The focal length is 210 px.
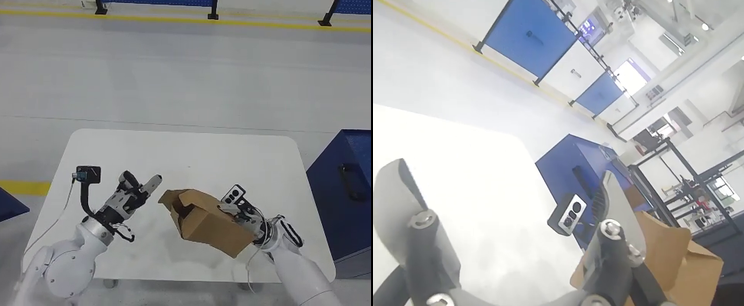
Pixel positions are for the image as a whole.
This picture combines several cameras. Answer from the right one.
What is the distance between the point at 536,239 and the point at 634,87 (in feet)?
21.31

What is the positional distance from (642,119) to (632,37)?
96.64 inches

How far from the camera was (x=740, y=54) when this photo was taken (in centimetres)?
498.7

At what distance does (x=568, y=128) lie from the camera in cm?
407.4

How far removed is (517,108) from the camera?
116.05 inches

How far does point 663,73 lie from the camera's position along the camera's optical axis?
19.105ft

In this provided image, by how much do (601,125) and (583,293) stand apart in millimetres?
6435

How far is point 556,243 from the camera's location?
2.041ft

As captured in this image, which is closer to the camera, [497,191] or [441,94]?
[497,191]

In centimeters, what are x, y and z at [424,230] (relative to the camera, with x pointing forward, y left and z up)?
(7.1, 5.1, -2.9)

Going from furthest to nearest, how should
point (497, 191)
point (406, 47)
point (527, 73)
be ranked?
1. point (527, 73)
2. point (406, 47)
3. point (497, 191)

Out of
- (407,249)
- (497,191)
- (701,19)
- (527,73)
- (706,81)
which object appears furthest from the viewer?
(701,19)

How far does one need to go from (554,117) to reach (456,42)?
192.4cm

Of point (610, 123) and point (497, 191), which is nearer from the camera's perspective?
point (497, 191)

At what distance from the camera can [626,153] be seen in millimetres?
1274

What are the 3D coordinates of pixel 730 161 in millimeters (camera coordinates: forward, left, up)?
(3115, -2258, -115)

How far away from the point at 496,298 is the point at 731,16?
6600mm

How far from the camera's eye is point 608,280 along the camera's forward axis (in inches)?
2.75

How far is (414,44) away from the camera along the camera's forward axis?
2.00 m

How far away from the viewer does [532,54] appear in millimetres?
3684

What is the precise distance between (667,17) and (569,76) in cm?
320.7

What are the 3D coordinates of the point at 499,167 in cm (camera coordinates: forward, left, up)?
(64.8, 18.2, -4.4)
